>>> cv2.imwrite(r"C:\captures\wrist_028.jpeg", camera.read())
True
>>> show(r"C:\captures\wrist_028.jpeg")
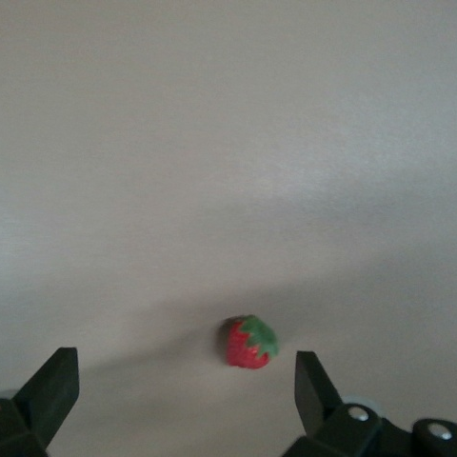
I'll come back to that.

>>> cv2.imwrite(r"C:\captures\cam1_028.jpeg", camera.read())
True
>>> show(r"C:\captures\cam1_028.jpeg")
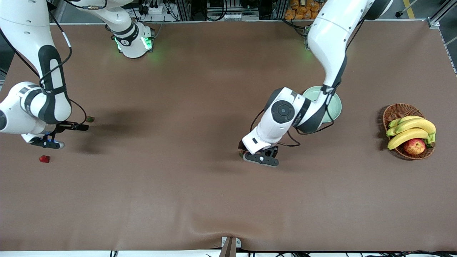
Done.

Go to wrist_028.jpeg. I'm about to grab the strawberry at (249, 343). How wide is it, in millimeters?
The strawberry at (249, 343): about 32 mm.
